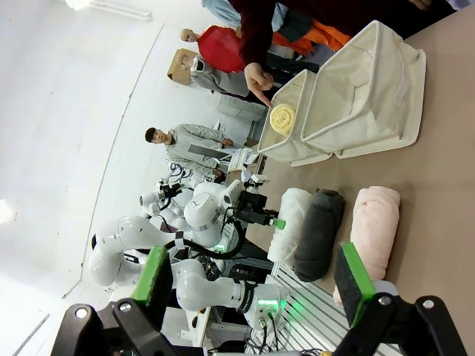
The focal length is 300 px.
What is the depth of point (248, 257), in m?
2.041
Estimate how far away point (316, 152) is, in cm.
79.0
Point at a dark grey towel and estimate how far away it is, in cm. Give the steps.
Position in the image: (322, 220)
Endpoints: (306, 280), (331, 190)
Span in the image = sqrt((331 - 306)^2 + (280 - 190)^2) = 93 px
Physical span ≈ 20.8 cm
Distance from the camera = focal length * physical span / span in the image = 300 * 20.8 / 93 = 67.1 cm
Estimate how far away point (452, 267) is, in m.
0.347
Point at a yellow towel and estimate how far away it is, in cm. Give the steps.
Position in the image: (283, 113)
Endpoints: (276, 131), (287, 104)
Span in the image = sqrt((287 - 276)^2 + (131 - 104)^2) = 29 px
Physical span ≈ 8.0 cm
Distance from the camera = focal length * physical span / span in the image = 300 * 8.0 / 29 = 82.8 cm
